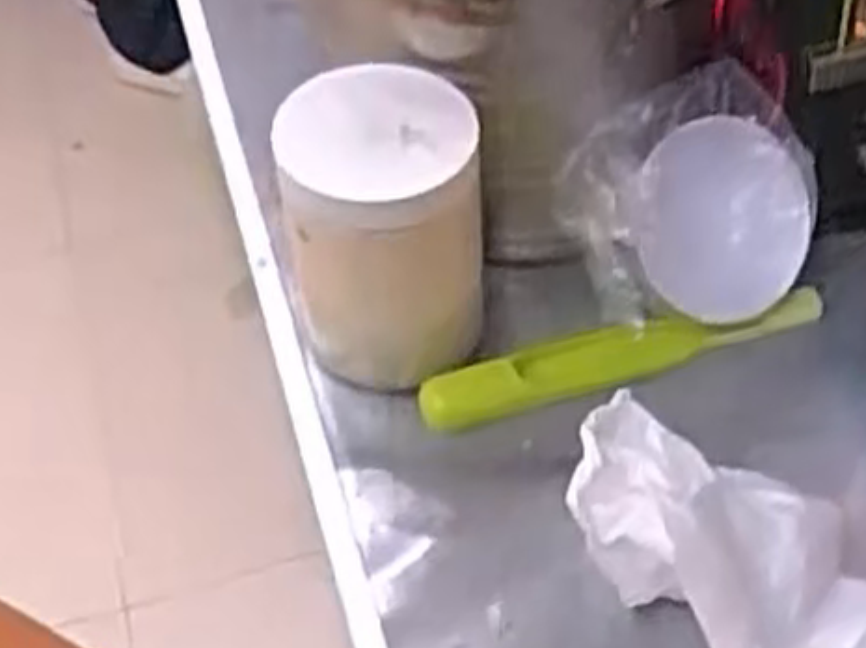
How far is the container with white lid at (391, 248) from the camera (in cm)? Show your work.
Edges: (372, 62), (382, 391)
True size ≈ 15.8 cm
Apparent size = √((382 - 372)² + (391 - 62)²) = 329 px
Focal length ≈ 1380 px
Distance = focal length × true size / apparent size = 1380 × 15.8 / 329 = 66.3 cm
